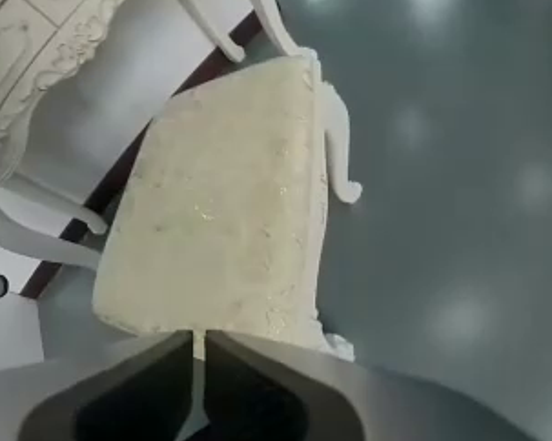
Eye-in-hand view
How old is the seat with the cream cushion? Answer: The photo can't show that.
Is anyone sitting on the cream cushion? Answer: No, it's empty.
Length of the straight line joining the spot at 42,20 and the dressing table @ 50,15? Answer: 1.8 centimeters
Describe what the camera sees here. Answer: A seat with a cream patterned cushion and curved white legs stands on a shiny grey floor. Part of an ornate white piece of furniture with carved trim is at the upper left, near a white wall with a dark skirting board. Dark gripper fingers show at the bottom edge.
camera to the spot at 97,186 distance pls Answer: 98.0 centimeters
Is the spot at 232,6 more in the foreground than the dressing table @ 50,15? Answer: no
